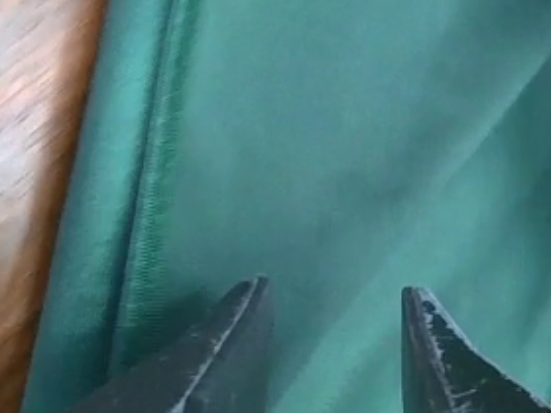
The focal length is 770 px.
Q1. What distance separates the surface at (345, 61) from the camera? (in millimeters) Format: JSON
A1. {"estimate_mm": 191}

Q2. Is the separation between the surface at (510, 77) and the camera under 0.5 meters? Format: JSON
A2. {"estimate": true}

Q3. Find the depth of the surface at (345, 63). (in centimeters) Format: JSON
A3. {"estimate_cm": 19.1}

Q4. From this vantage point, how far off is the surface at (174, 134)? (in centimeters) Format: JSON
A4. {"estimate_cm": 15.3}

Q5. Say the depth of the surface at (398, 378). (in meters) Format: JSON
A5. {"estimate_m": 0.225}

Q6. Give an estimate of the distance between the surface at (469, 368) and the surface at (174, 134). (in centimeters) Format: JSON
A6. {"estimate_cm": 7.9}

